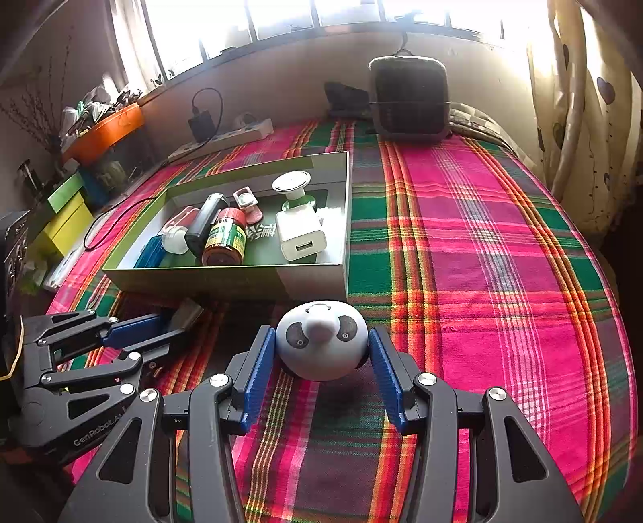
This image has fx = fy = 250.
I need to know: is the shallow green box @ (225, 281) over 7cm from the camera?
Yes

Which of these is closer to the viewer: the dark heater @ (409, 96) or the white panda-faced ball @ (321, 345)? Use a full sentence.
Between the dark heater @ (409, 96) and the white panda-faced ball @ (321, 345), the one closer to the camera is the white panda-faced ball.

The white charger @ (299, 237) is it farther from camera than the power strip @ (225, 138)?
No

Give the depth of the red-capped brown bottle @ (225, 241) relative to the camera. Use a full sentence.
Looking through the camera, the red-capped brown bottle @ (225, 241) is about 17.0cm away.

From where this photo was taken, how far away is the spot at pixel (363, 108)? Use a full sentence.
The spot at pixel (363, 108) has a depth from the camera of 41.3cm.

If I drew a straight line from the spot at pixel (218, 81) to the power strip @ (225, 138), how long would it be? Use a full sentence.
The direct distance between the spot at pixel (218, 81) and the power strip @ (225, 138) works out to 18.5cm.

